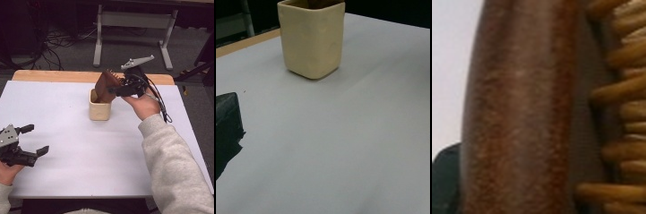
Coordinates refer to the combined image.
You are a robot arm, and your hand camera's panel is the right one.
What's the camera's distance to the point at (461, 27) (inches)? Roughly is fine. 17in
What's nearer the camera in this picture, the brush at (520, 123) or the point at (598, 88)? the brush at (520, 123)
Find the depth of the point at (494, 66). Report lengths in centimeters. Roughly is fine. 6cm
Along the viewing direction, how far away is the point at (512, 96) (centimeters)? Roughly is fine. 6cm
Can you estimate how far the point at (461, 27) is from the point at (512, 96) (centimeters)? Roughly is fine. 38cm
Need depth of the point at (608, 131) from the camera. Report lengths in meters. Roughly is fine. 0.08m
